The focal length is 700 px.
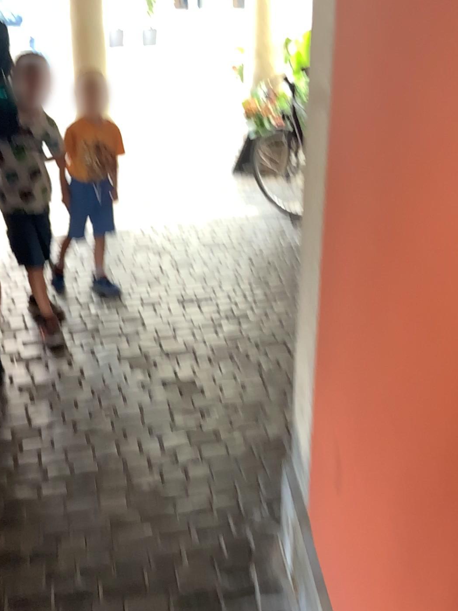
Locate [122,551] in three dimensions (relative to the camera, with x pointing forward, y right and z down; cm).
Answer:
(200, -31, 71)

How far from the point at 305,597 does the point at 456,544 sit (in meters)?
0.84

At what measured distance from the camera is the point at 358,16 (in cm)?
111

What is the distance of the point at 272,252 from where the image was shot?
4.68m

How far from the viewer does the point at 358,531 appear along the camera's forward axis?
3.95 feet

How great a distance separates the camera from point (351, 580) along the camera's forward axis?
1.27 metres

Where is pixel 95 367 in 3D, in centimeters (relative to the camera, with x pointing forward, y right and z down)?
(312, -59, 28)

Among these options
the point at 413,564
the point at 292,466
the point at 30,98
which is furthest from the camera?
the point at 30,98

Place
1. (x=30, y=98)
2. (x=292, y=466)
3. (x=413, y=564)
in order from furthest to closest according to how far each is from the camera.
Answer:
(x=30, y=98), (x=292, y=466), (x=413, y=564)

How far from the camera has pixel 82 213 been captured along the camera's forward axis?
3637mm

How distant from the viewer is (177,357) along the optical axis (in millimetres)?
3223

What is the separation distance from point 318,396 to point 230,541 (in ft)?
2.60

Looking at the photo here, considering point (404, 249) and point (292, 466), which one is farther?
point (292, 466)

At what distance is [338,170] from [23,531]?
4.80 ft

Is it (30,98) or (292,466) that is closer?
(292,466)

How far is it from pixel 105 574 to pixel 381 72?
4.97 feet

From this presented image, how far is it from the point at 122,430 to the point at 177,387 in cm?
39

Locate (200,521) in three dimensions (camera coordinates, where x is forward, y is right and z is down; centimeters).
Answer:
(214, -9, 66)

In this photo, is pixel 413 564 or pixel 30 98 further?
pixel 30 98

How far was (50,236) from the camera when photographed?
11.1 feet

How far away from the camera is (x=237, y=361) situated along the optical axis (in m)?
3.19

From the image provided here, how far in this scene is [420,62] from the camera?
839 mm

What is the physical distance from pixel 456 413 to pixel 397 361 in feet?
0.67
